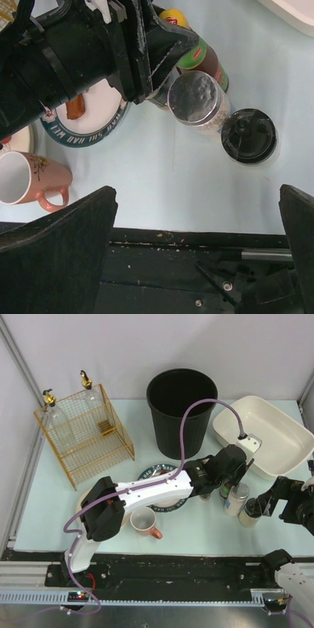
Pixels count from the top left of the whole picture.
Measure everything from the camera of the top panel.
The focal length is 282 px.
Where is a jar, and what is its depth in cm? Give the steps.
Pixel: (249, 135)
Opposite edges: (221, 136), (277, 136)
Size in pixels = 277 - 221 = 56 px
True size ≈ 6.1 cm
Depth = focal length * true size / size in pixels = 282 * 6.1 / 56 = 30.7 cm
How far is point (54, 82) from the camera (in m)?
0.19
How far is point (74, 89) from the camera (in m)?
0.20
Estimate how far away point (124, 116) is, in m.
0.49
